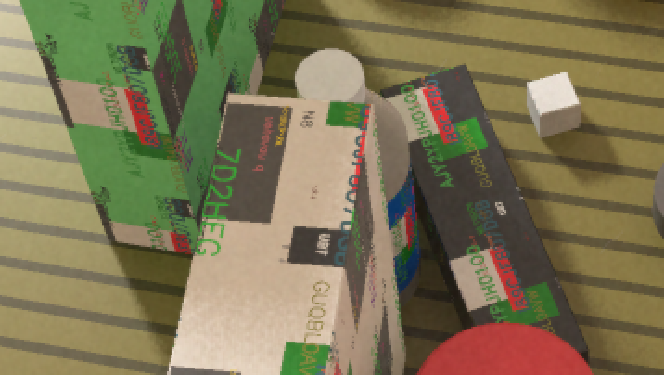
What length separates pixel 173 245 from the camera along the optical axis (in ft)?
3.305

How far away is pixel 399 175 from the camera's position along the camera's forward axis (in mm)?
893

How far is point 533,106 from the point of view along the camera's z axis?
1.023 m

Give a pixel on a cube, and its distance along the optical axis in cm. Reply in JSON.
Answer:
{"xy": [553, 104], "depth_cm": 101.3}

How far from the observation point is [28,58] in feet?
3.573

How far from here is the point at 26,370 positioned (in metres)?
0.983

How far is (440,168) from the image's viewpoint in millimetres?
980

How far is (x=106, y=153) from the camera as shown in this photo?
94.3cm

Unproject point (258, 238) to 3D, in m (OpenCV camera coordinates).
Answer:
(-0.028, 0.020, 0.755)

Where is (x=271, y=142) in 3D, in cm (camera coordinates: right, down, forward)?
(-2.4, -1.8, 77.8)

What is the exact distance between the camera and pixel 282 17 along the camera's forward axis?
1088 mm
